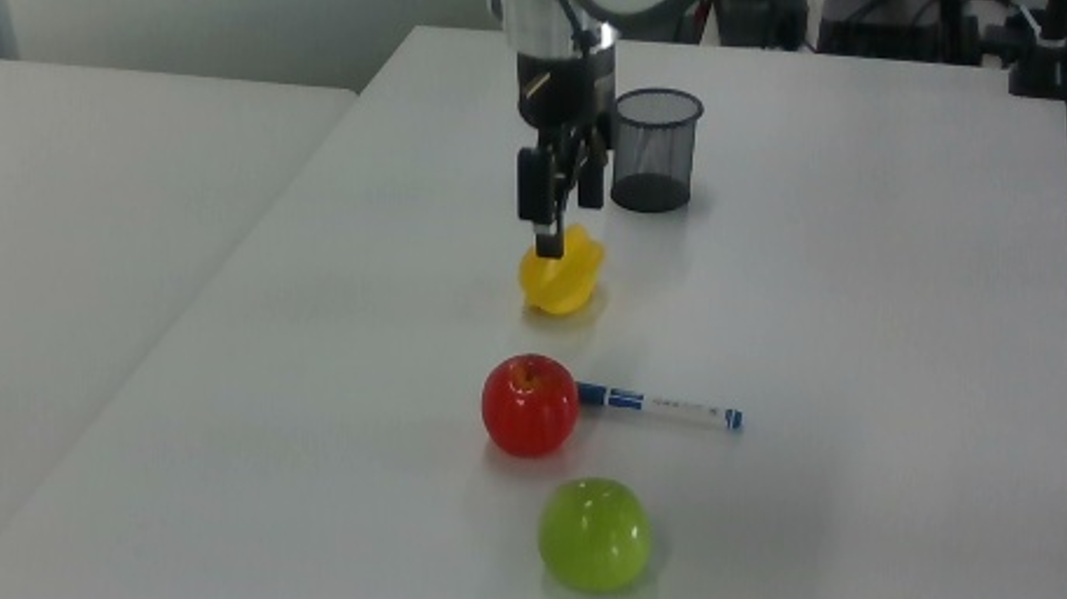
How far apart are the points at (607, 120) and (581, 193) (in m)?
0.066
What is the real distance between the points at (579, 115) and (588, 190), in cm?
12.7
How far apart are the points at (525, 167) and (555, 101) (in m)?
0.054
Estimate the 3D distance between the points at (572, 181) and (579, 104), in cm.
6.4
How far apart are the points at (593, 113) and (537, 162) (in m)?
0.058
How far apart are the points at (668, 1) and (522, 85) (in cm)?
19.9
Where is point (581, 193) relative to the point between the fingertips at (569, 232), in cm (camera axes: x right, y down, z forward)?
1.3, -3.6, 2.1
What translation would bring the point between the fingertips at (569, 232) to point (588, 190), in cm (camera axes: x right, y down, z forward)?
1.9, -3.8, 1.7
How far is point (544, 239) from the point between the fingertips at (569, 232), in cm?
5.9
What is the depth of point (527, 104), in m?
1.103
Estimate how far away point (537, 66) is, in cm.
107.9
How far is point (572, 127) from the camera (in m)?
1.114
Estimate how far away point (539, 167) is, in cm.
108.7
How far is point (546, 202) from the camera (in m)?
1.099
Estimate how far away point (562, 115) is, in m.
1.090
